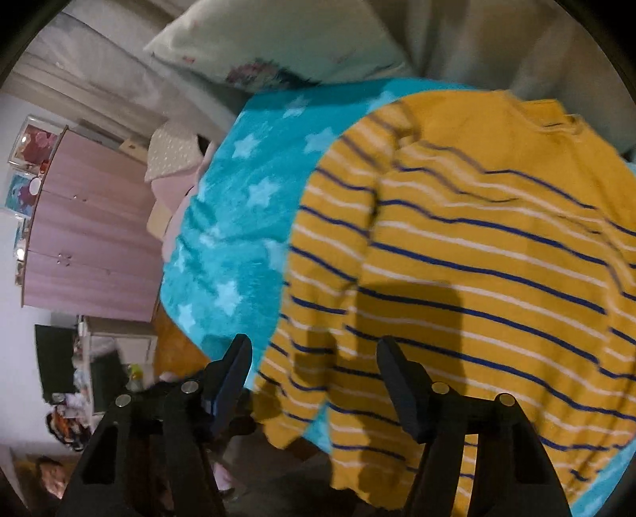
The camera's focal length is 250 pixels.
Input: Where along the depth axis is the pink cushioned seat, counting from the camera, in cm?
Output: 97.5 cm
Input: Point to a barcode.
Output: not in frame
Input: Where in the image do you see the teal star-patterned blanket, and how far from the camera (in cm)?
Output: x=238, y=222, 34.8 cm
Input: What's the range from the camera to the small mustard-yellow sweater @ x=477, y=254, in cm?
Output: 17.2 cm
